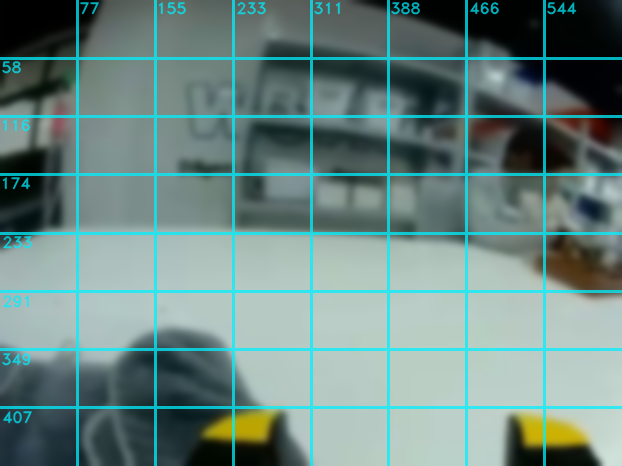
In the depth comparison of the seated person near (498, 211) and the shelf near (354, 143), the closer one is the seated person.
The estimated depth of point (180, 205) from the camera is 2.54 metres.
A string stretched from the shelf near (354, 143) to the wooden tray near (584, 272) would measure 2.25 metres.
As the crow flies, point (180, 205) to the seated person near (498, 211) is 2.33 metres.
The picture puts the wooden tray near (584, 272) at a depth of 0.64 metres.
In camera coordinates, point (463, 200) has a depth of 1.33 metres.
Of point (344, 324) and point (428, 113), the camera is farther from point (428, 113).
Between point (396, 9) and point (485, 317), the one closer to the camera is point (485, 317).
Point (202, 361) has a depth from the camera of 0.23 metres.
